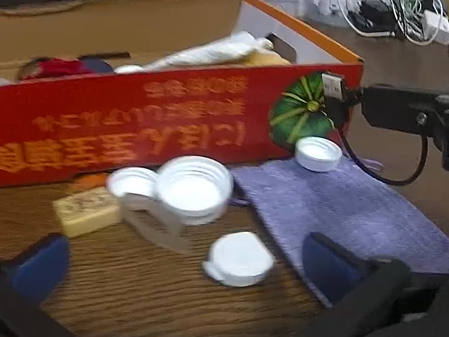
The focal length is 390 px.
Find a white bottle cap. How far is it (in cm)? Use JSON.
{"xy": [238, 258], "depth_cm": 17.4}
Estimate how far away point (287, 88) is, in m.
0.234
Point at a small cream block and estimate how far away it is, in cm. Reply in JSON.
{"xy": [86, 212], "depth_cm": 19.8}
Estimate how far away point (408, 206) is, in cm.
21.1
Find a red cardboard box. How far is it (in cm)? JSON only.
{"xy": [83, 135], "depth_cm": 21.9}
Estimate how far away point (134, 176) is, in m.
0.227
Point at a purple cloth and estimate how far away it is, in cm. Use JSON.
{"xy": [347, 215], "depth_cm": 21.1}
